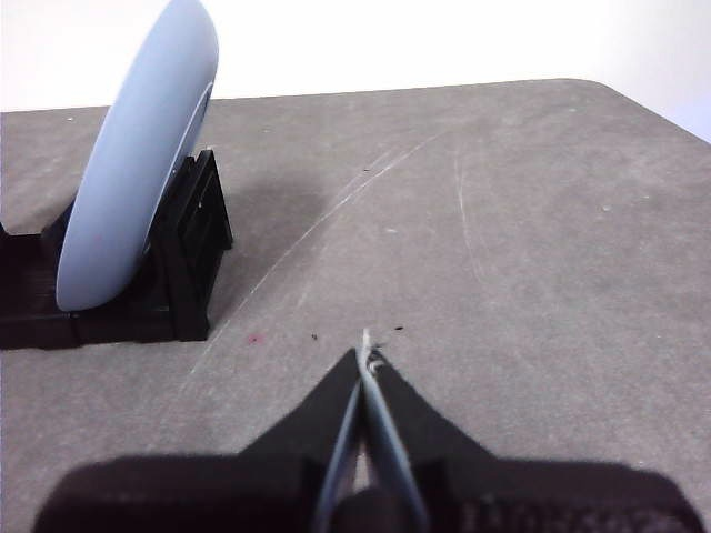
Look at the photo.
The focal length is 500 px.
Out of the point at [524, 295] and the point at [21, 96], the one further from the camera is the point at [21, 96].
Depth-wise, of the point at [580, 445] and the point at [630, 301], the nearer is the point at [580, 445].
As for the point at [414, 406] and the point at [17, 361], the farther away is the point at [17, 361].
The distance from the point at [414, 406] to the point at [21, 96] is 82.6 cm.
